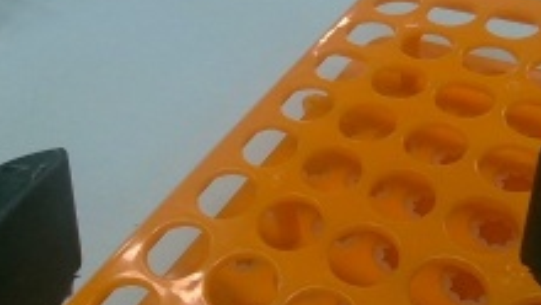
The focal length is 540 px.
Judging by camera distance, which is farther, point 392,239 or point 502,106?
point 502,106

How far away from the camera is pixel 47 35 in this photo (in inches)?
13.55

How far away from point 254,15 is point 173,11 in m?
0.06

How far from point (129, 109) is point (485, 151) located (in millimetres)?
184

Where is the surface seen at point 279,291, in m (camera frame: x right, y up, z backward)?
(0.002, -0.035, -0.131)

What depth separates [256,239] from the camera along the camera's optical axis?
144mm

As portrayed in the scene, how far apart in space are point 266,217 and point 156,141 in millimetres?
120

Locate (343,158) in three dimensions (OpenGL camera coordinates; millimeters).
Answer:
(22, -2, -162)

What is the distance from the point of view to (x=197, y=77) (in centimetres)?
28.7

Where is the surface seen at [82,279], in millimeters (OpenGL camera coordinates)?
(-73, -49, -203)

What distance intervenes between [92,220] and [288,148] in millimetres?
104

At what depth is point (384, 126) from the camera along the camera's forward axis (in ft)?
0.56

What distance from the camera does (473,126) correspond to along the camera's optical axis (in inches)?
6.34

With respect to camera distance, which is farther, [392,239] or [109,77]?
[109,77]

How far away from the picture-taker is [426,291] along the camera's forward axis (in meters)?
0.13

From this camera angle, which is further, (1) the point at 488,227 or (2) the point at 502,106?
(2) the point at 502,106

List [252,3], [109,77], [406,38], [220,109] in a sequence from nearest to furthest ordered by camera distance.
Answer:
[406,38] < [220,109] < [109,77] < [252,3]

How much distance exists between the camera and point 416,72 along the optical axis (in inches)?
7.24

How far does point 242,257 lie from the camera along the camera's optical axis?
0.463ft

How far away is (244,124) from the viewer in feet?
0.59

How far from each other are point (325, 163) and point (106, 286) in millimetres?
73

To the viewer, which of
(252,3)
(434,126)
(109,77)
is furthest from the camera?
(252,3)

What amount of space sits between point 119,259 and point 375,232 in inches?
2.77
